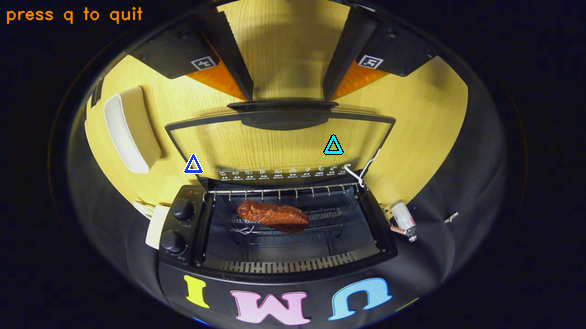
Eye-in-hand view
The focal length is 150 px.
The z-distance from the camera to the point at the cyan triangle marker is 21.8 centimetres.
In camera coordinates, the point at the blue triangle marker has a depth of 20.8 centimetres.
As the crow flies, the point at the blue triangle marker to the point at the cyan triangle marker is 22.2 centimetres.
